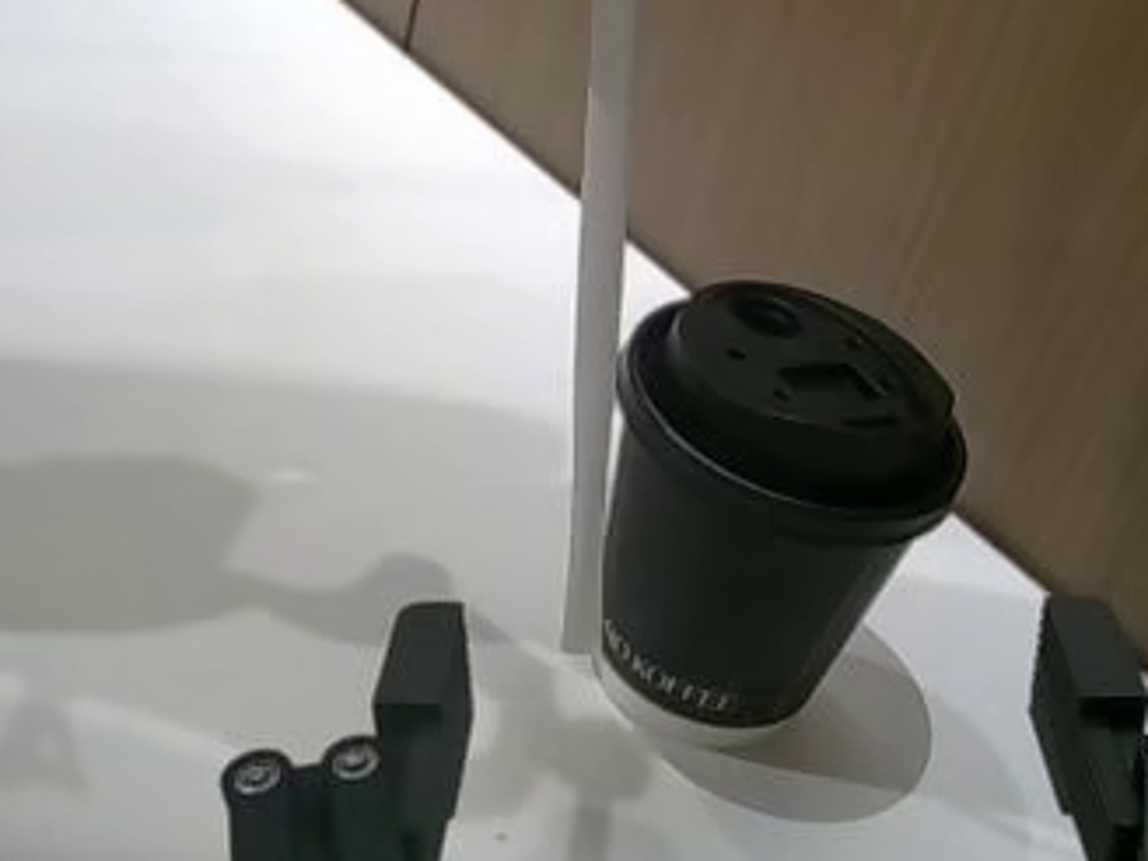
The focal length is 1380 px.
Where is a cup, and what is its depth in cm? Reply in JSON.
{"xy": [789, 453], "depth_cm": 31.3}
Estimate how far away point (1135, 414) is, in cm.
44.1
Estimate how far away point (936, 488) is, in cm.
32.4
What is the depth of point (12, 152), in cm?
53.5
